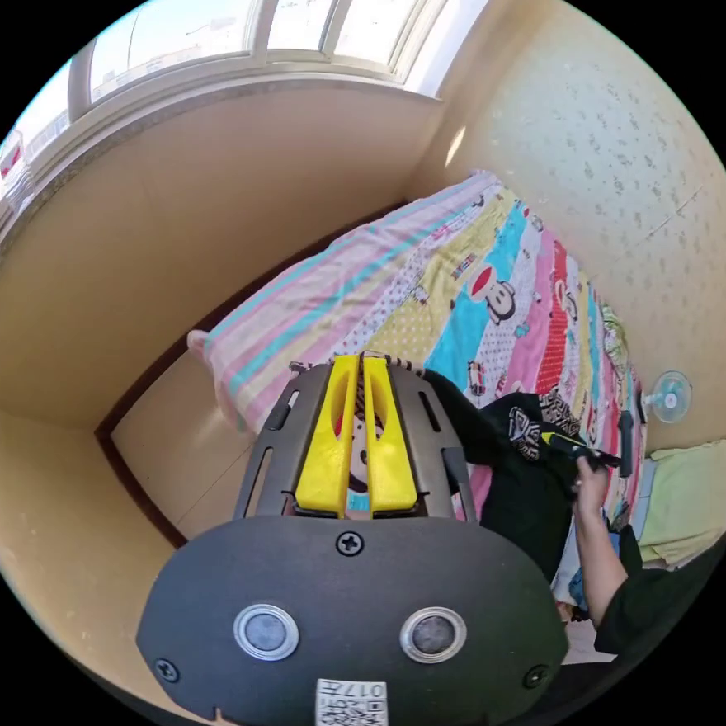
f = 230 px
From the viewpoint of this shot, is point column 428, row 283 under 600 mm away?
Yep.
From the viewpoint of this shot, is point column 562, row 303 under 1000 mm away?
Yep.
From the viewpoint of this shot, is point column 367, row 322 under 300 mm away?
Nope.
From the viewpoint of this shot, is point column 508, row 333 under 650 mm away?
Yep.
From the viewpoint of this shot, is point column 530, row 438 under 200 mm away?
Nope.
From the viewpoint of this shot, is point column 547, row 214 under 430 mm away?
Nope.
